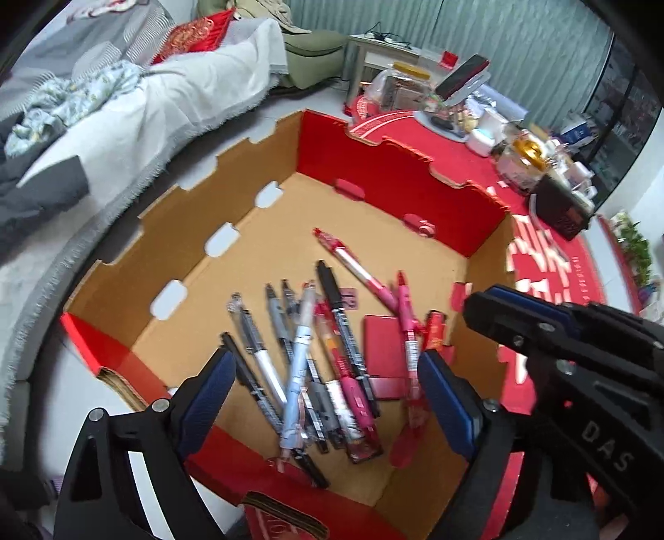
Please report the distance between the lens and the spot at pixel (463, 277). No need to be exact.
0.25 m
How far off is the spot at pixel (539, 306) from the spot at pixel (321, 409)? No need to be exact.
0.15 m
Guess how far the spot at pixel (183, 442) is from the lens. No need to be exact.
0.06 m
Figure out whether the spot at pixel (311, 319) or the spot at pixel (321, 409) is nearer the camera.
the spot at pixel (321, 409)
